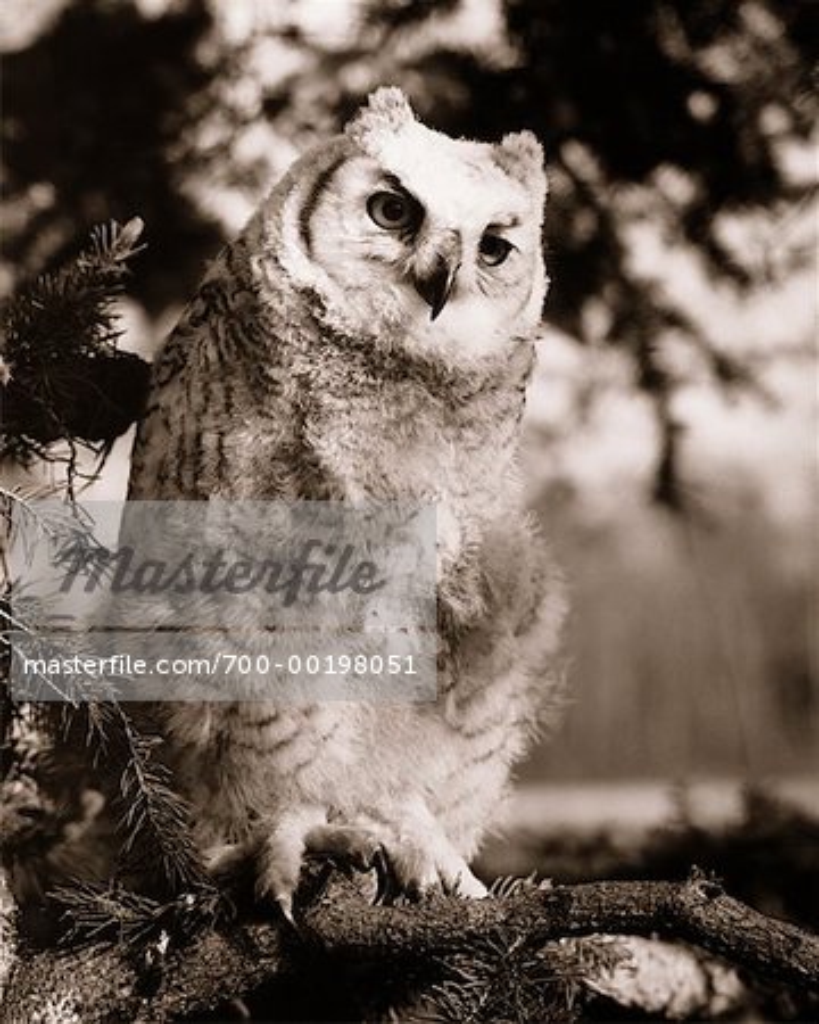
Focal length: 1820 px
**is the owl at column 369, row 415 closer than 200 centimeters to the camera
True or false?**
true

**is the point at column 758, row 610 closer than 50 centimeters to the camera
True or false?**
false

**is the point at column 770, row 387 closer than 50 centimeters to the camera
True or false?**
false

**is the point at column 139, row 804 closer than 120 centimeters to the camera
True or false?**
true

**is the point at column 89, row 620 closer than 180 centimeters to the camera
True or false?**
true

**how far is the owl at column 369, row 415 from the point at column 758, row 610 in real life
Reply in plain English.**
Straight-line distance, the point at column 758, row 610 to the owl at column 369, row 415: 0.370 meters.

